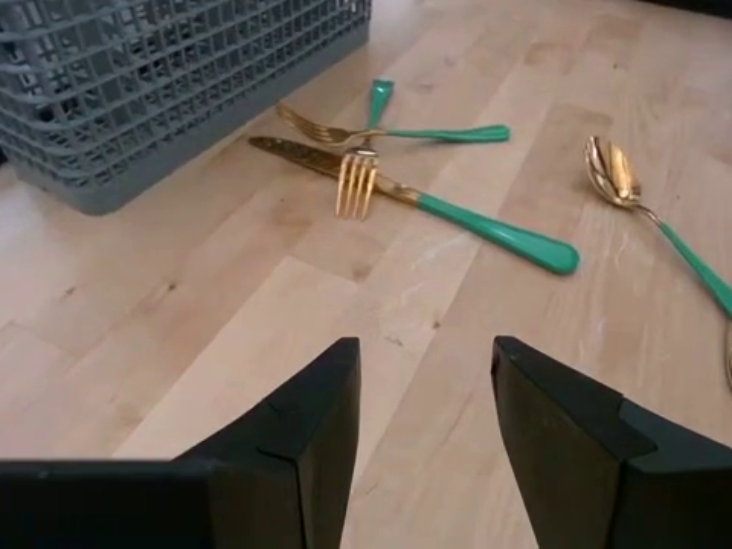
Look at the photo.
Input: Which is closest to the camera between the spot at pixel (392, 343) and the spot at pixel (386, 235)? Answer in a sentence.
Output: Out of the spot at pixel (392, 343) and the spot at pixel (386, 235), closest to the camera is the spot at pixel (392, 343).
Input: Give me the range from the camera to the spot at pixel (467, 243). I need it in meters. Answer in a sentence.
Output: The z-distance from the camera to the spot at pixel (467, 243) is 0.283 metres.
Input: ok so the spot at pixel (630, 104) and the spot at pixel (93, 41), which one is further away from the camera in this shot
Answer in a sentence.
Output: Of the spot at pixel (630, 104) and the spot at pixel (93, 41), the more remote from the camera is the spot at pixel (630, 104).
Input: Which lies at the greater depth: the spot at pixel (392, 231) or the spot at pixel (148, 400)? Answer in a sentence.
Output: Of the spot at pixel (392, 231) and the spot at pixel (148, 400), the one sitting further away is the spot at pixel (392, 231).
Input: What distance is there between the spot at pixel (467, 243) and the spot at pixel (93, 41)? I need it in meters. Answer in a sentence.
Output: Taking depth into account, the spot at pixel (467, 243) and the spot at pixel (93, 41) are 0.217 metres apart.
Input: how far between the spot at pixel (386, 235) and the spot at pixel (148, 400)
I need it in meters. Answer in a sentence.
Output: The spot at pixel (148, 400) lies at a distance from the spot at pixel (386, 235) of about 0.149 metres.
